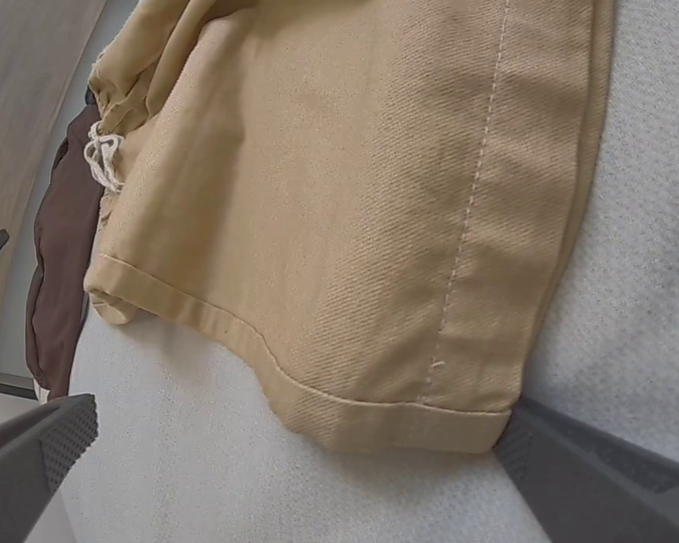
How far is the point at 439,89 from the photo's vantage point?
77 millimetres

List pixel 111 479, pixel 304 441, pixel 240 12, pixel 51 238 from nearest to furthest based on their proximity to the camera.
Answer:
pixel 304 441, pixel 240 12, pixel 111 479, pixel 51 238

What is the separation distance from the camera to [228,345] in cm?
14.7

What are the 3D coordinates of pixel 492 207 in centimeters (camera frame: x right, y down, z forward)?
(2.9, -1.1, 7.5)

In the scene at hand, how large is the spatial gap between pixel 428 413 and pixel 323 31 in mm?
134

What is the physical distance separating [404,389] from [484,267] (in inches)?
1.10

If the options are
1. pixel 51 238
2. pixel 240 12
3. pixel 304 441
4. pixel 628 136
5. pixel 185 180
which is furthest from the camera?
pixel 51 238

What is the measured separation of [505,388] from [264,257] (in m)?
0.092

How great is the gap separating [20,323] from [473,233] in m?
1.018

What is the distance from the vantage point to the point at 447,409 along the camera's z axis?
0.257 ft

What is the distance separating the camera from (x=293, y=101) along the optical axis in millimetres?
147

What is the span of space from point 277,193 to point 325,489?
9.5cm

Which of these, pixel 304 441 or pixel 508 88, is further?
pixel 304 441

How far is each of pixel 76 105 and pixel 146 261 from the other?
969 mm

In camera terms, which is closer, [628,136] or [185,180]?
[628,136]

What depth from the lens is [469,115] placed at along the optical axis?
7.5cm

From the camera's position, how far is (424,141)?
0.077 metres

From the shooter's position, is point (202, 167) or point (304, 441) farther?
point (202, 167)

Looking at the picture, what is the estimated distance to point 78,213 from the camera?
0.397 m

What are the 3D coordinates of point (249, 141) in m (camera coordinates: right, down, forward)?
(-0.039, -0.056, 0.168)

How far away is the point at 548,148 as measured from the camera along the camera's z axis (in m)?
0.070

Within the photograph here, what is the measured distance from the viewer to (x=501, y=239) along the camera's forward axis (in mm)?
75

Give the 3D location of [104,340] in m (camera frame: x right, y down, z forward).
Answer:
(-0.186, 0.061, 0.297)
